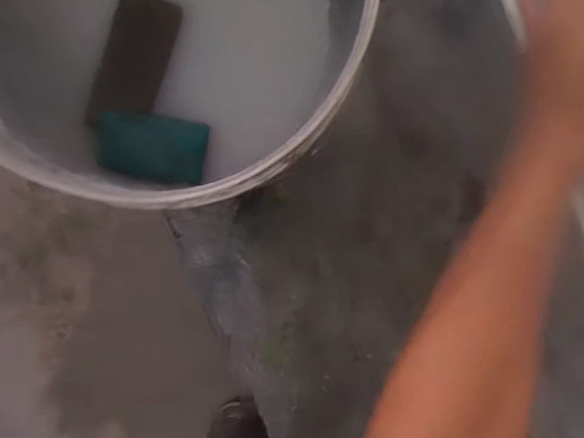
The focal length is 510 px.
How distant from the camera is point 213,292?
613 millimetres

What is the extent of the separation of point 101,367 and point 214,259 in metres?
0.552

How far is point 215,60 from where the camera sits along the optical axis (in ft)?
1.452

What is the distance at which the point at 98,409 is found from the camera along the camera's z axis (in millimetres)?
1017

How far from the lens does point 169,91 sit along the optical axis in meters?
0.438

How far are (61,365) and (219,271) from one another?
0.560 m

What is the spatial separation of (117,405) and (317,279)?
2.044 feet

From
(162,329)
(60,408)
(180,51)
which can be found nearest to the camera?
(180,51)

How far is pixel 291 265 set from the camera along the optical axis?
62.4 centimetres

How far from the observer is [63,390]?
3.237 ft

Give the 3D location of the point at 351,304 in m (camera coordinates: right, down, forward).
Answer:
(0.074, 0.107, 0.645)

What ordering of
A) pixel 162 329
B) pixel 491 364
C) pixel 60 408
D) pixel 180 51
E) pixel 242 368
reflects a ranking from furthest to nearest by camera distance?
pixel 162 329, pixel 60 408, pixel 242 368, pixel 180 51, pixel 491 364

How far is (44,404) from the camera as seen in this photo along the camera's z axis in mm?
985

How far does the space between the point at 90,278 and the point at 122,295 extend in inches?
2.95

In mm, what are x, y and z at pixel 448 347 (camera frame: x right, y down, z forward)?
(86, 71, 285)

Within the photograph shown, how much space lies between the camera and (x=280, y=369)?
627mm

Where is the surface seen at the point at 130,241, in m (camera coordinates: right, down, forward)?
(-0.337, 0.047, 1.060)

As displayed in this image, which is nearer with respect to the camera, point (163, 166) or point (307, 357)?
point (163, 166)

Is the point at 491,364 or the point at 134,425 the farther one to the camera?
the point at 134,425

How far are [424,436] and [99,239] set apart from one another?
35.61 inches

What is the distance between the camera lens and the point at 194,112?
441 millimetres

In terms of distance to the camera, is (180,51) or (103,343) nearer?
(180,51)

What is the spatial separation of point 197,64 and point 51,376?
0.791 metres
